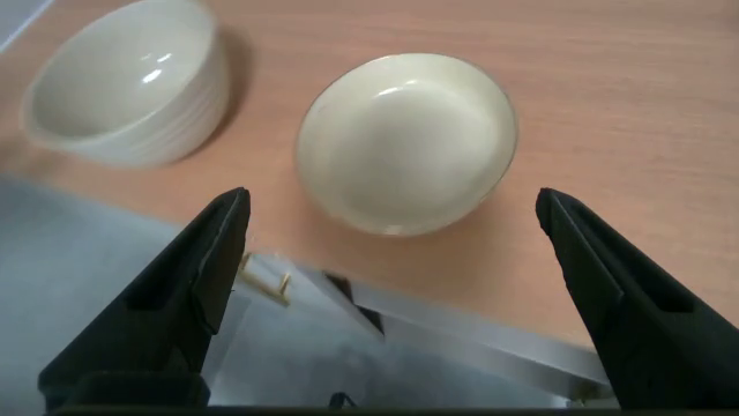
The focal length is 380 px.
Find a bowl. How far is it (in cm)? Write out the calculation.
Location: (407, 145)
Endpoints: (297, 144), (515, 144)
Size in the image = 515 - 297 = 218 px
Actual size ≈ 14.8 cm
Distance = focal length × actual size / size in the image = 380 × 14.8 / 218 = 25.8 cm
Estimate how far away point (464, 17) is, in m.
0.34
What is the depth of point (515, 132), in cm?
24.2
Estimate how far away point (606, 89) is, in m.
0.27
